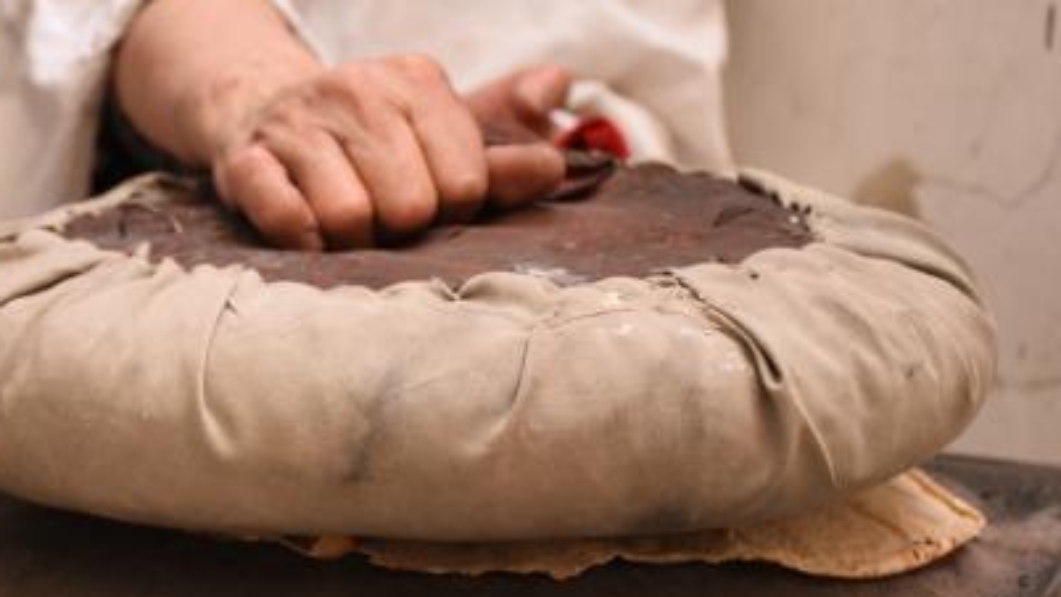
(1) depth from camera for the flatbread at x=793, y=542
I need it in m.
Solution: It's about 1.177 m away.
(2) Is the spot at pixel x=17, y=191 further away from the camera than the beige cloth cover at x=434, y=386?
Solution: yes
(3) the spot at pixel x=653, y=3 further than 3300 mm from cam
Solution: no
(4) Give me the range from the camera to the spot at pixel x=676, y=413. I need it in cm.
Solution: Close to 108.2 cm.
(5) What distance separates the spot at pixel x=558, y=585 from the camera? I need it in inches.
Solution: Estimated at 45.4 in.
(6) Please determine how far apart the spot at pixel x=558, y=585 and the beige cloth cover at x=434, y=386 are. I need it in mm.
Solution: About 112 mm.
